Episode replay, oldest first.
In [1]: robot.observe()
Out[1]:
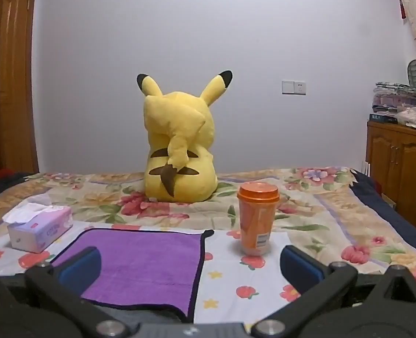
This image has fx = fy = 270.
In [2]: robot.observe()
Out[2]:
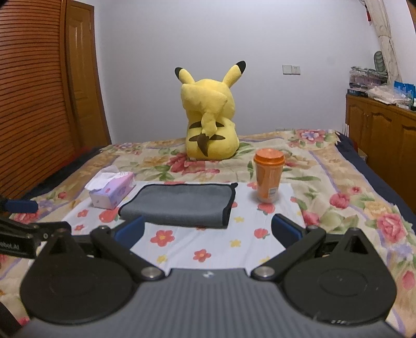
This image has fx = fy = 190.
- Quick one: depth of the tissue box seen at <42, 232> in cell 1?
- 49.2 cm
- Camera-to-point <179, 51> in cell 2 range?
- 154.4 cm
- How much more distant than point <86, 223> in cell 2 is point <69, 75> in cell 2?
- 33.2 cm
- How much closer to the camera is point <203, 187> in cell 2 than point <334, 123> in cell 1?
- 118.0 cm
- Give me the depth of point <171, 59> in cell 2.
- 159.1 cm
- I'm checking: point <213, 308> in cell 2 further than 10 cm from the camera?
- no
